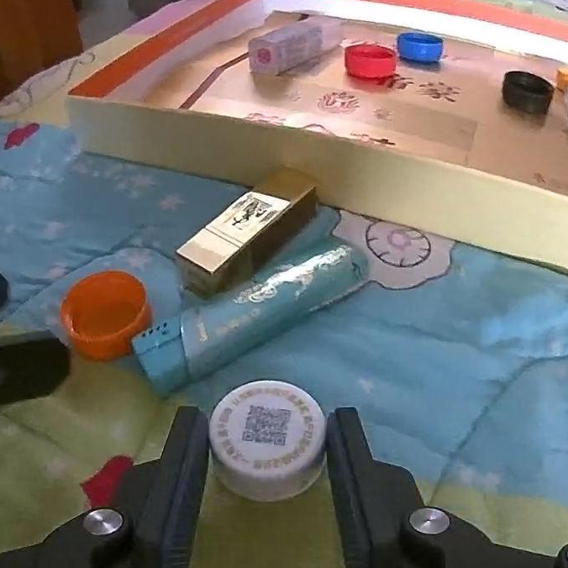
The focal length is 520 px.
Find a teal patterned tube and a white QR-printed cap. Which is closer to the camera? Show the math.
Teal patterned tube: at (256, 316), depth ≈ 16.1 cm
White QR-printed cap: at (270, 440), depth ≈ 12.0 cm
Compare the depths: 12.0 < 16.1
Answer: white QR-printed cap
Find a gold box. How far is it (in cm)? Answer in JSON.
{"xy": [249, 232], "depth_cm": 17.7}
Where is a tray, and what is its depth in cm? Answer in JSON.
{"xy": [399, 184], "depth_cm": 18.4}
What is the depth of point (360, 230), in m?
0.20
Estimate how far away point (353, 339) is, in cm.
16.2
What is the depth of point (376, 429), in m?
0.14
